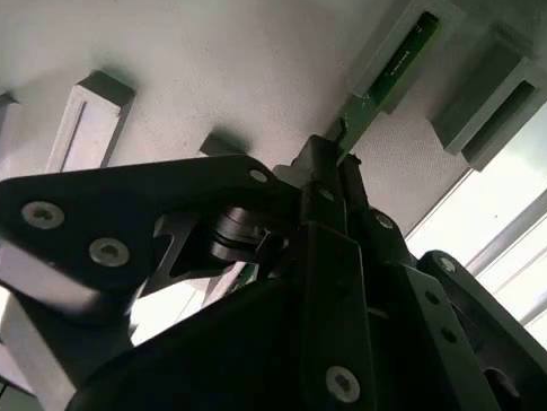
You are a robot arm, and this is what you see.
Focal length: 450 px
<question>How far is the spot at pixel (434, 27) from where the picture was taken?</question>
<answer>about 117mm</answer>
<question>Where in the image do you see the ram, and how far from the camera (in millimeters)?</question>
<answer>(400, 63), 126mm</answer>
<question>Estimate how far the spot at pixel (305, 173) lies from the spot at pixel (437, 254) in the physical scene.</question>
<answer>about 45mm</answer>
